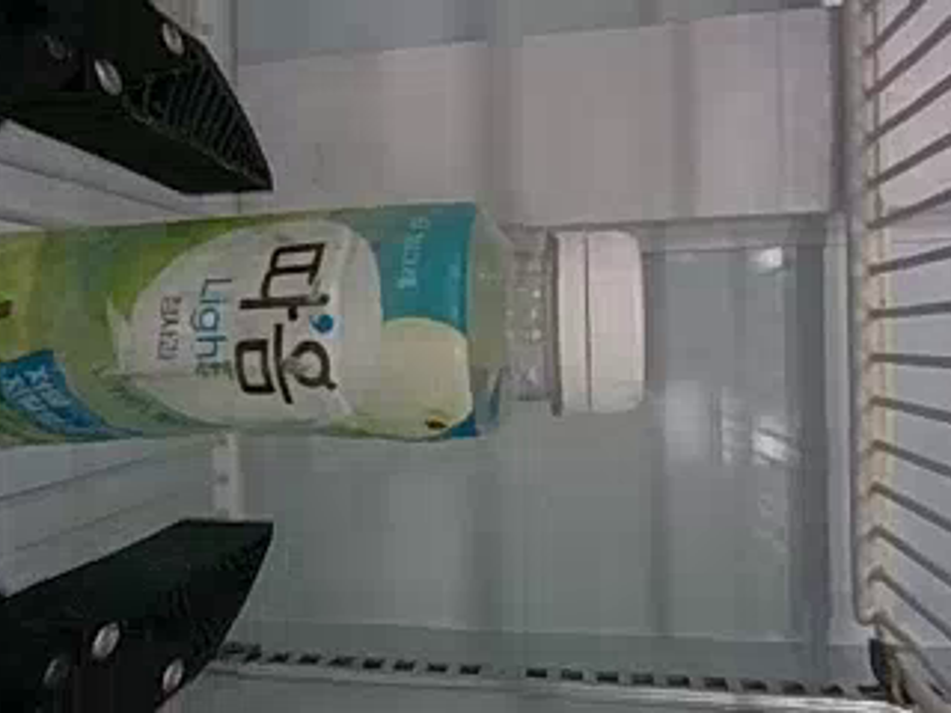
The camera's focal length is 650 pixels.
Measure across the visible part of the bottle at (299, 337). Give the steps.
Physical size ≈ 4.7 cm
Opposite edges: (298, 216), (301, 433)
Size in the image = √((301 − 298)² + (433 − 216)²) = 217 px
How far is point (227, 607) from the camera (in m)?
0.142
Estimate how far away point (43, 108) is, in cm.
11.8
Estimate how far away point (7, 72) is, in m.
0.098
